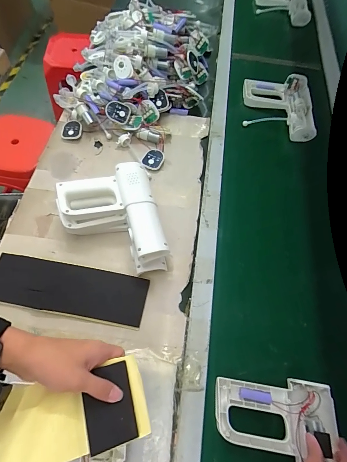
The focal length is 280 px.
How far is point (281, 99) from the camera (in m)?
0.743
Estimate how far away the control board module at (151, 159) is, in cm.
68.0
